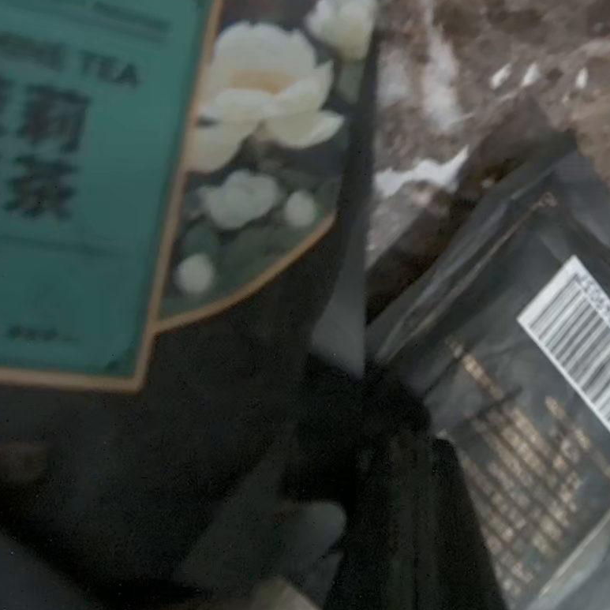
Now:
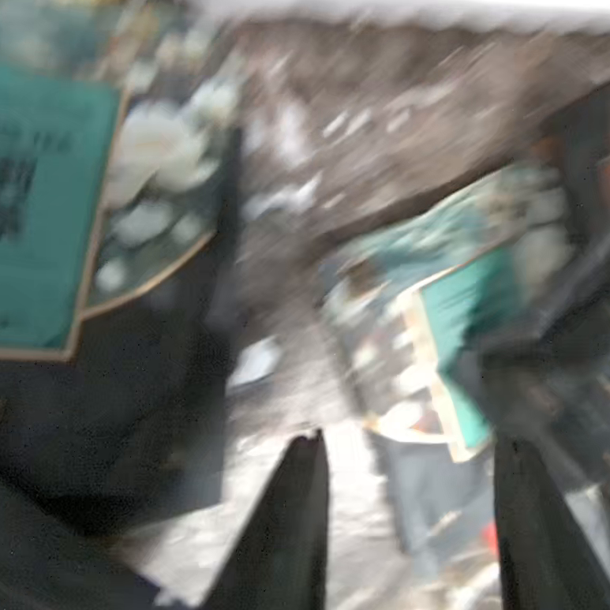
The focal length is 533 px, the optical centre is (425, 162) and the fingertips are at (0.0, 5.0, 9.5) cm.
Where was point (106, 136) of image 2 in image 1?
[190, 65]
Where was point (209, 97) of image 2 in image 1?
[336, 15]
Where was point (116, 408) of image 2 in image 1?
[201, 460]
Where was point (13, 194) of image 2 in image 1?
[55, 146]
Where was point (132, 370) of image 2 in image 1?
[223, 408]
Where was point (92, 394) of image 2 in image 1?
[169, 440]
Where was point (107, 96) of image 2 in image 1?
[192, 3]
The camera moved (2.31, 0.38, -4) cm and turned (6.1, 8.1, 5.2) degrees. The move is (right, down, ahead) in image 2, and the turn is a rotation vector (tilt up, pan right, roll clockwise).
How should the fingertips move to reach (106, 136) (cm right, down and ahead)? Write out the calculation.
Same point in image 1: (190, 65)
Lens distortion: small, but non-square pixels can throw off triangulation
Estimated depth ≈ 10.4 cm
Right of the camera = (x - centre x) * depth / focal length = (106 - 425) * 10.4 / 533 = -6.2 cm
Down from the camera = (y - centre y) * depth / focal length = (136 - 162) * 10.4 / 533 = -0.5 cm
From the fingertips = (right, down, depth) - fingertips = (-6.2, -0.5, 10.4) - (0.0, 5.0, 9.5) = (-6.2, -5.5, 0.9) cm
Between the fingers? no
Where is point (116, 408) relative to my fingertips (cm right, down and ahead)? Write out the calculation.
Same point in image 1: (201, 460)
Lens distortion: small
With the camera's turn undone = (201, 460) rotated by (-6.1, -8.1, -5.2) degrees = (121, 592)
Disparity in y = 592 - 408 = 184 px
Pixels from centre = 592 - 162 = 430 px
Depth = (focal length * move down - pixels from centre * move ahead) / disparity = (533 * 0.38 - 430 * (-4)) / 184 = (202.54 - (-1720)) / 184 = 1922.54 / 184 = 10.4 cm
Right of the camera ≈ -6.0 cm
Down from the camera ≈ 4.5 cm
From the fingertips = (right, down, depth) - fingertips = (-6.0, 4.5, 10.4) - (0.0, 5.0, 9.5) = (-6.0, -0.5, 0.9) cm
Between the fingers? no
